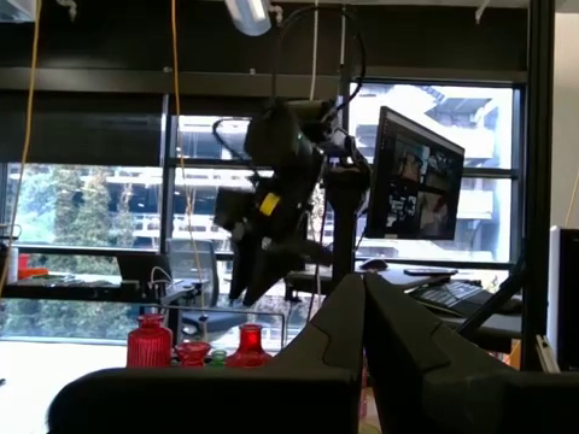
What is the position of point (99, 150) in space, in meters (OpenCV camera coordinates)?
(-1.555, -0.550, 3.353)

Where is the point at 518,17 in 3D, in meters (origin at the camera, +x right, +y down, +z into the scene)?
(1.932, -1.690, 3.132)

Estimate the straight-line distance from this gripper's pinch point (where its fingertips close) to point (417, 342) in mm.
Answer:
43

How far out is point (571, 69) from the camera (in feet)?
9.85

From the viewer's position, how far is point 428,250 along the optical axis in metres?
3.34

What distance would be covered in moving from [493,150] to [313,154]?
3340 mm

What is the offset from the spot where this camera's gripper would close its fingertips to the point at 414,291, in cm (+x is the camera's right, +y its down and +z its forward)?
(36.4, 20.7, 105.7)

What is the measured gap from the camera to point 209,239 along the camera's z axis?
3.30 metres

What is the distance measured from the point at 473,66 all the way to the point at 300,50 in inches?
57.15

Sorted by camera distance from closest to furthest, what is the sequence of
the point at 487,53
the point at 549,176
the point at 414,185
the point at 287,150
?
the point at 287,150 < the point at 549,176 < the point at 414,185 < the point at 487,53

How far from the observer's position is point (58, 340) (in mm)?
3346

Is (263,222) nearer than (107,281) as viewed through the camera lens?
Yes

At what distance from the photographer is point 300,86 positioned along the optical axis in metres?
3.16

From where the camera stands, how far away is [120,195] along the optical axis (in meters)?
3.36

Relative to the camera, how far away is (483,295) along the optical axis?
1.21 metres

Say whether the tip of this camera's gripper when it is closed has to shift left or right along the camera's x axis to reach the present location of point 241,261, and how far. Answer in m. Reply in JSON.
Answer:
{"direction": "left", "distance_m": 0.076}

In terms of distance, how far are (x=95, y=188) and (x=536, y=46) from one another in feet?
11.11

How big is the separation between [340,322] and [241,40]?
3512mm

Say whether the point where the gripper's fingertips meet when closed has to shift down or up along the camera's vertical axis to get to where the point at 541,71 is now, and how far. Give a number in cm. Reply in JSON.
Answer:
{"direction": "up", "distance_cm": 28.0}

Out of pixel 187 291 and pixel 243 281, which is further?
pixel 187 291

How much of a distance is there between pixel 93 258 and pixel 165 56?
69.32 inches

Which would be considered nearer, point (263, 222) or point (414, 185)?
point (263, 222)

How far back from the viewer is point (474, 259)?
3.32 meters

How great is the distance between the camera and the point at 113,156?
3346 millimetres

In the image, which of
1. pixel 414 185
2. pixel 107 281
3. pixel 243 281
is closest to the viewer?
pixel 243 281

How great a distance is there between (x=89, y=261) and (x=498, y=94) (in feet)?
12.24

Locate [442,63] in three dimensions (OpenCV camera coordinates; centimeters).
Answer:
(128.2, -129.1, 317.6)
